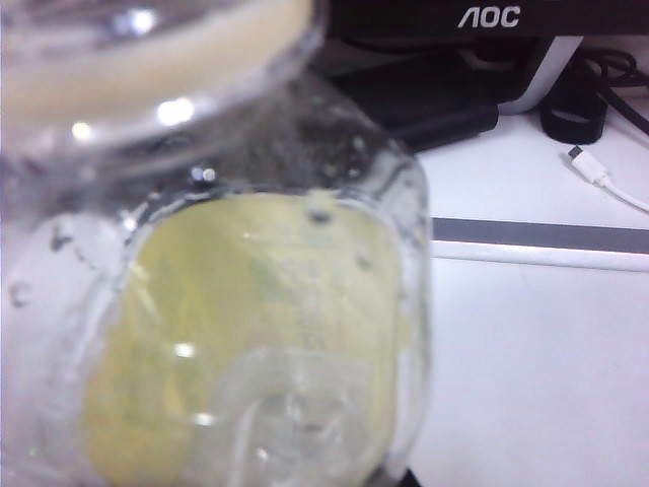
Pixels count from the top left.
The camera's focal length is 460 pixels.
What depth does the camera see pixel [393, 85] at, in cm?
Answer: 25 centimetres
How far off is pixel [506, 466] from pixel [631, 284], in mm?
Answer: 96 millimetres
